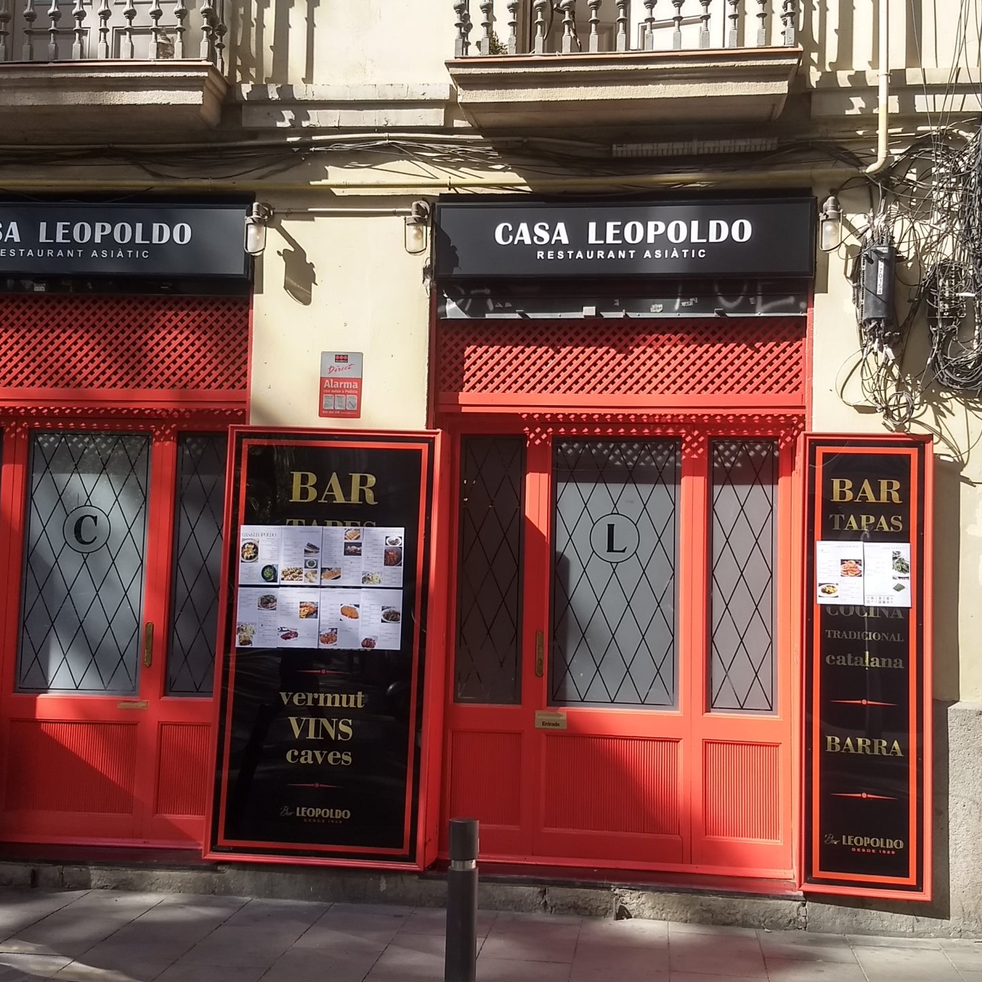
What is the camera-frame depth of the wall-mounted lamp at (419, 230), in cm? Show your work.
Edge pixels: (417, 200), (417, 254)
Real size parallel to the image plane: about 30.0 cm
Apparent size = 254 - 200 = 54 px
Focal length: about 1190 px
Depth = focal length * real size / apparent size = 1190 * 30.0 / 54 = 661.1 cm
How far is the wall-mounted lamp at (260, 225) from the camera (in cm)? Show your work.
Edge pixels: (262, 202), (250, 255)
Real size parallel to the image plane: about 30.5 cm
Apparent size = sqrt((262 - 250)^2 + (255 - 202)^2) = 54 px
Depth = focal length * real size / apparent size = 1190 * 30.5 / 54 = 672.1 cm
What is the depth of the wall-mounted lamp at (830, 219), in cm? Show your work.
Edge pixels: (830, 194), (830, 250)
Real size parallel to the image plane: about 29.6 cm
Apparent size = 250 - 194 = 56 px
Depth = focal length * real size / apparent size = 1190 * 29.6 / 56 = 629.0 cm
